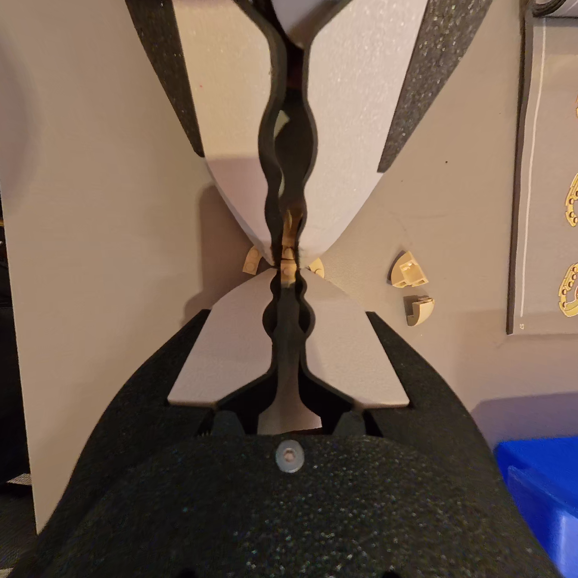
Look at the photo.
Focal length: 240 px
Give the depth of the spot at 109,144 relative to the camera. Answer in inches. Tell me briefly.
The spot at 109,144 is at a depth of 5.4 inches.
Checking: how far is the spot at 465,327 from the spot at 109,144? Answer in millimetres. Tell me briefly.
The Euclidean distance from the spot at 465,327 to the spot at 109,144 measures 240 millimetres.
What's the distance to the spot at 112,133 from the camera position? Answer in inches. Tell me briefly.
Looking through the camera, the spot at 112,133 is about 5.4 inches away.
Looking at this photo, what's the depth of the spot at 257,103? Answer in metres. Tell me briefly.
The z-distance from the camera to the spot at 257,103 is 0.075 metres.
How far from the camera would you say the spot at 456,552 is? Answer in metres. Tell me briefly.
The camera is separated from the spot at 456,552 by 0.039 metres.
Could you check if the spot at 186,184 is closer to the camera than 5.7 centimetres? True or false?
False
